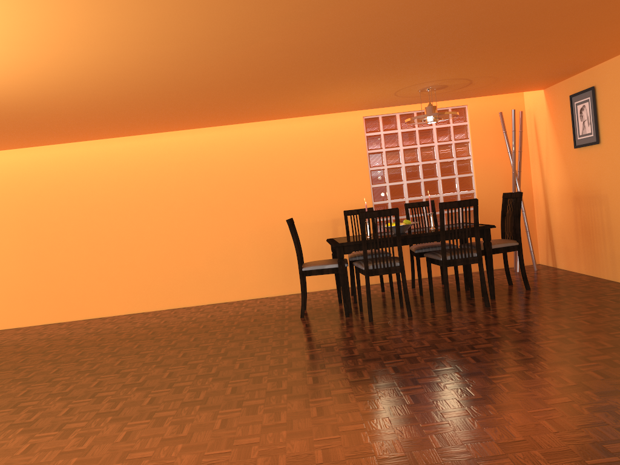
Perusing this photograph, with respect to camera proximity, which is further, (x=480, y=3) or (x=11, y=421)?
(x=11, y=421)

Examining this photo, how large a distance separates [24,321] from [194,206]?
2073mm

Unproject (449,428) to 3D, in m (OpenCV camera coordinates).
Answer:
(0.53, 0.74, 2.03)

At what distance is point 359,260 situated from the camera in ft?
13.9

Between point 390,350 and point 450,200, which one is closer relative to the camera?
point 390,350

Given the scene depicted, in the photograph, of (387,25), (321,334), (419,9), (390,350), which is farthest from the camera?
(321,334)

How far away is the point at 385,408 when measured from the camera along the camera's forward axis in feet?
7.48

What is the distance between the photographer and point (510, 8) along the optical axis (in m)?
2.55

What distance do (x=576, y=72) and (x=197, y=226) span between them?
3.71 metres

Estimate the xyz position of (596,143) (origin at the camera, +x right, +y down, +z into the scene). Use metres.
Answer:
(2.29, -0.71, 4.29)

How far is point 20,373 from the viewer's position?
3.58 meters

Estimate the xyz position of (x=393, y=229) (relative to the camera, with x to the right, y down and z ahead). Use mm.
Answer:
(677, -22, 4366)

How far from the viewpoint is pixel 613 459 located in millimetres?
1677

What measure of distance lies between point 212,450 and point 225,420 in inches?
11.3

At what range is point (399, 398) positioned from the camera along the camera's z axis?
2383 mm

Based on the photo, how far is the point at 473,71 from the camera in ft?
12.8

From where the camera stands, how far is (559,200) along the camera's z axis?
5.03 metres

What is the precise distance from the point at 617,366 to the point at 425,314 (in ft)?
5.14

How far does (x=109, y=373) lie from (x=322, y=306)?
6.30 ft

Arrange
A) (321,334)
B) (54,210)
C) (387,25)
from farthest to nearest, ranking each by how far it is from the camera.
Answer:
(54,210) > (321,334) > (387,25)

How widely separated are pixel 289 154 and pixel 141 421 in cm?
346

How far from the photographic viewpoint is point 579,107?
14.7 ft

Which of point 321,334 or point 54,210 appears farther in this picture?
point 54,210
